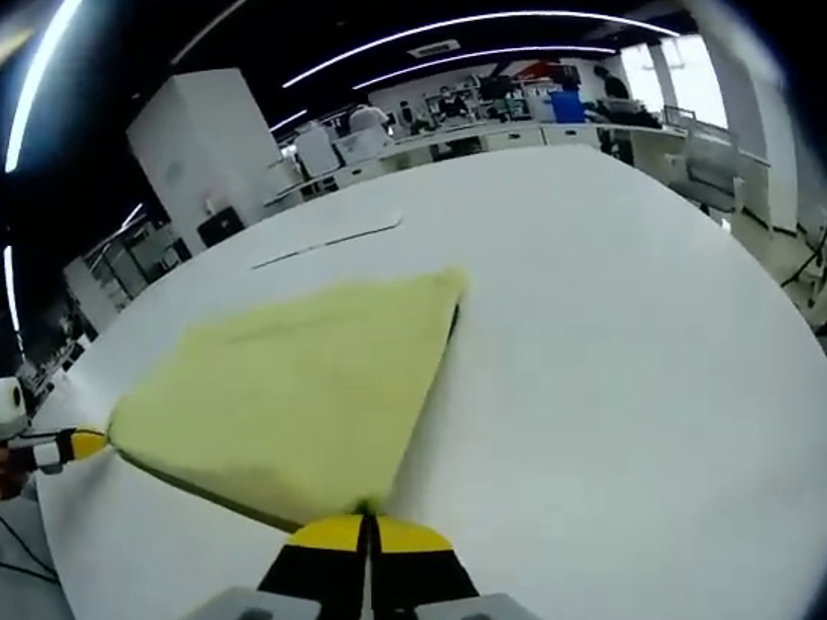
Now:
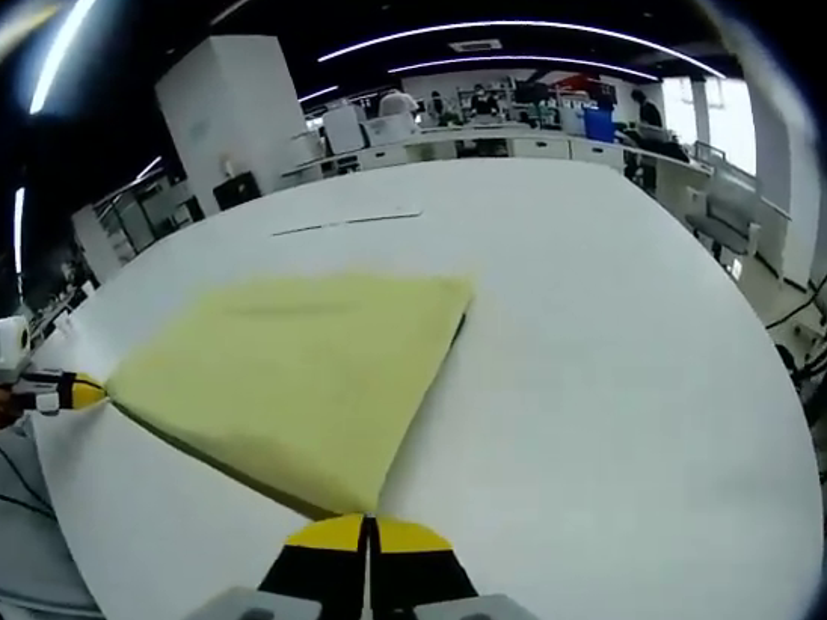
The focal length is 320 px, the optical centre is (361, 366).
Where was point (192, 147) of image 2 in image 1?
[170, 189]
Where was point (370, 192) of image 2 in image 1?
[351, 207]
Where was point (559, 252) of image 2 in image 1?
[554, 236]
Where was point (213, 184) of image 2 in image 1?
[196, 223]
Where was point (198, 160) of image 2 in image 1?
[178, 202]
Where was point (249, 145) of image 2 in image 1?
[227, 180]
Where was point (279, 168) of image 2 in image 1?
[260, 198]
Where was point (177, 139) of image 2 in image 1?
[155, 183]
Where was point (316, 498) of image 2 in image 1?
hidden
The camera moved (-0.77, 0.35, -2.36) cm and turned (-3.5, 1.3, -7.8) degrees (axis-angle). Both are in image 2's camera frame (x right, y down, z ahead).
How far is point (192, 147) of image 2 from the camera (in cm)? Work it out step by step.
Same point in image 1: (170, 189)
Lens distortion: too large to triangulate
Depth by eye ≈ 240.3 cm
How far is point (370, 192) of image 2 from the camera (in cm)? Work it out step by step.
Same point in image 1: (351, 207)
Lens distortion: too large to triangulate
Depth by eye ≈ 61.1 cm
